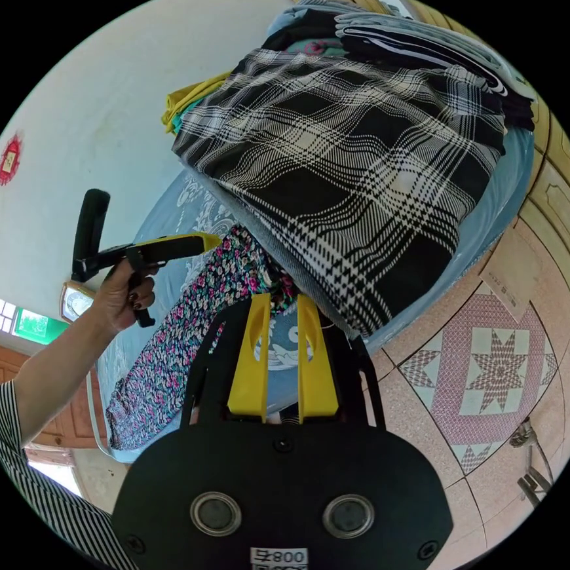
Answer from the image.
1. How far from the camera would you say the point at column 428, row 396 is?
0.525 meters
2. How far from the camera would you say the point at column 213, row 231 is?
0.371 meters
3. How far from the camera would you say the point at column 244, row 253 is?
0.279 meters
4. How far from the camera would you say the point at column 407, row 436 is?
0.506 meters
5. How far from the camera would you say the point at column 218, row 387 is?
0.062 meters
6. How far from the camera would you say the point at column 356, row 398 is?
0.059 meters
